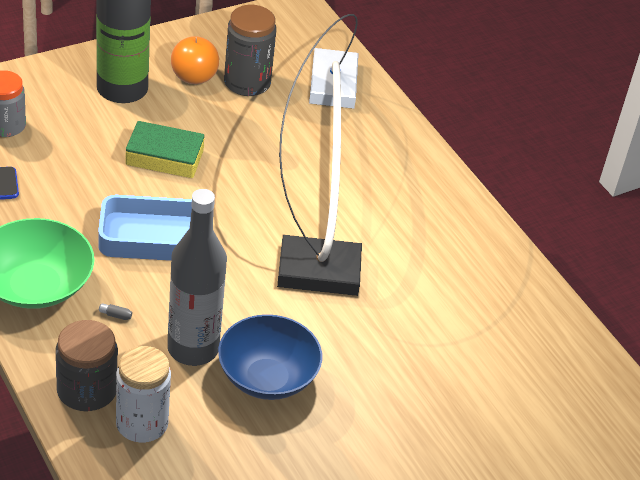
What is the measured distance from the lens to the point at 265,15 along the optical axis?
2566 millimetres

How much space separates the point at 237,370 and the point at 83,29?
1.765m

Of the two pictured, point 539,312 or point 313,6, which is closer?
point 539,312

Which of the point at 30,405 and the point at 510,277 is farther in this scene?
the point at 510,277

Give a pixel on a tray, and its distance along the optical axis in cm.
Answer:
[142,226], 238.1 cm

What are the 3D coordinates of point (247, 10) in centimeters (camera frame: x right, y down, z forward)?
(-12.2, -38.7, 257.1)

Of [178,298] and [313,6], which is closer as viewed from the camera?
[178,298]

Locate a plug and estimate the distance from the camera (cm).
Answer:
[115,311], 223.4 cm

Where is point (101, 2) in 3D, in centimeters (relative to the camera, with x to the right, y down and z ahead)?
(-35.2, -38.3, 245.8)

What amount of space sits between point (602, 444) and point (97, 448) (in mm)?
712

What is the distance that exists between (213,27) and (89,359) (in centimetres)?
90.6

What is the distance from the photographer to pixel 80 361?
6.706 feet

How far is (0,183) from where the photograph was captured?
2409mm

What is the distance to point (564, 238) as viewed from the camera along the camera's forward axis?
11.122 feet

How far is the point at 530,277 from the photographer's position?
2.394 m

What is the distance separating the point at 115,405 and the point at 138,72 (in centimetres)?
66.4

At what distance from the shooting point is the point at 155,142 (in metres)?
2.472

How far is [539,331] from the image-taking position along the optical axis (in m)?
2.314

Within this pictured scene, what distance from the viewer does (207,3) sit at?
129.79 inches
